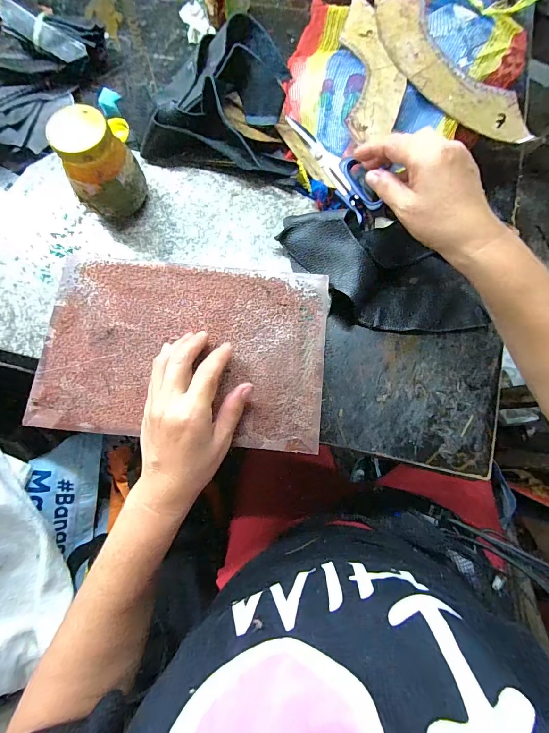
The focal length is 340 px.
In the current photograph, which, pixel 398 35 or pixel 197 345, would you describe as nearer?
pixel 197 345

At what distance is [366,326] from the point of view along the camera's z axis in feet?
1.231

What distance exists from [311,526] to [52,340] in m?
0.372

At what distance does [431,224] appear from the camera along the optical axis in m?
0.272

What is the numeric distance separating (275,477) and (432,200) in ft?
1.504

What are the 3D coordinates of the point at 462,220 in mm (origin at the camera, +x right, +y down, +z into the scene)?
(146, -113, 260)

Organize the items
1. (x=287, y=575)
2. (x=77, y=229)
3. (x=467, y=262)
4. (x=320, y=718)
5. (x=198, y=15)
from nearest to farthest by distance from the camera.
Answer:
(x=320, y=718) → (x=467, y=262) → (x=287, y=575) → (x=77, y=229) → (x=198, y=15)

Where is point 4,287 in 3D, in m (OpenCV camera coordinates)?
(-0.302, -0.088, 0.375)

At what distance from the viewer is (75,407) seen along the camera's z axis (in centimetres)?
32.3

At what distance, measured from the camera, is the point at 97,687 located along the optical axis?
258 mm

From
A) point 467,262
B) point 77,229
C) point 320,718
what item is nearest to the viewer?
point 320,718

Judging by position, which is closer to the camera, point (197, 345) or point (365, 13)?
point (197, 345)

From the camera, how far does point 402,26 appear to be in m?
0.396

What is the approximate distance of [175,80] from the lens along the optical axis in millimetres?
455

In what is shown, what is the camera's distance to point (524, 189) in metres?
1.297

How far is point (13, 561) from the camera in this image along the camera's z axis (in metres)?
0.488

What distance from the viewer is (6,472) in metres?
0.478

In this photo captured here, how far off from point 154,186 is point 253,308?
20.5 centimetres

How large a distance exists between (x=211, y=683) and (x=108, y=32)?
2.448 ft

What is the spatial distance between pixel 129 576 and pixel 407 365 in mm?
326

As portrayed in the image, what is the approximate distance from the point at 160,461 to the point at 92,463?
0.335 meters

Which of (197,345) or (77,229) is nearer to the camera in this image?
(197,345)

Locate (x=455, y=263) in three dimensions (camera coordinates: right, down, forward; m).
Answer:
(0.149, -0.084, 0.276)
